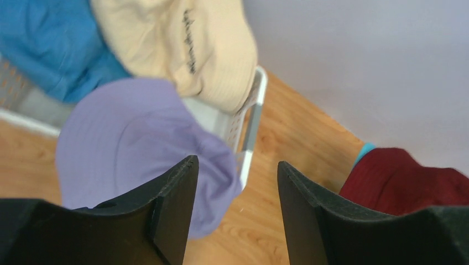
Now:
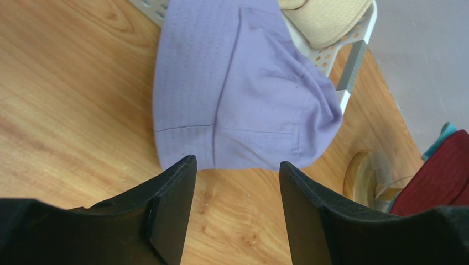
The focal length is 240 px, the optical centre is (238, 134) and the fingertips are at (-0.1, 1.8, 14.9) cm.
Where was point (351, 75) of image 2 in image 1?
[249, 137]
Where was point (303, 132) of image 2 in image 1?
[200, 201]
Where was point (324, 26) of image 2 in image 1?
[225, 100]
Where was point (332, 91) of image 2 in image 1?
[228, 157]
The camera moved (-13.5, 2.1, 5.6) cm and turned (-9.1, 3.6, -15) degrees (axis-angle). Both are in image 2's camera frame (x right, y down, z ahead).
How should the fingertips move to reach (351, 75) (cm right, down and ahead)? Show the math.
Match in image 1: (249, 137)
Lens distortion: small
Without the rotation = (249, 137) rotated by (9.1, -3.6, 15) degrees = (238, 100)
Shift in x = 238 - 351 = -113 px
Pixels from centre = 238 - 238 = 0 px
Depth = (focal length · move right - pixels from centre · move ahead) / shift = (240 · (-13.5) - 0 · 5.6) / (-113) = (-3240 - 0) / (-113) = -3240 / (-113) = 28.7 cm
Right of the camera ≈ 13.6 cm
Down from the camera ≈ -7.2 cm
Offset = (right, down, depth) - fingertips = (13.6, -7.2, 28.7) - (-0.1, 1.8, 14.9) = (13.7, -9.0, 13.8) cm
Between the fingers? no
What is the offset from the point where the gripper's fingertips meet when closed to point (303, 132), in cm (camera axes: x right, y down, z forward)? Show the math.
Match in image 1: (200, 201)
Lens distortion: small
Without the rotation = (200, 201) rotated by (9.1, -3.6, 15) degrees = (175, 149)
Shift in x = 175 - 303 = -128 px
Pixels from centre = 175 - 238 = -63 px
Depth = (focal length · move right - pixels from centre · move ahead) / shift = (240 · (-13.5) - (-63) · 5.6) / (-128) = (-3240 - (-352.8)) / (-128) = -2887.2 / (-128) = 22.6 cm
Right of the camera = (x - centre x) · depth / focal length = (303 - 238) · 22.6 / 240 = 6.1 cm
Down from the camera = (y - centre y) · depth / focal length = (132 - 134) · 22.6 / 240 = -0.2 cm
Offset = (right, down, depth) - fingertips = (6.1, -0.2, 22.6) - (-0.1, 1.8, 14.9) = (6.2, -2.0, 7.7) cm
Between the fingers? no
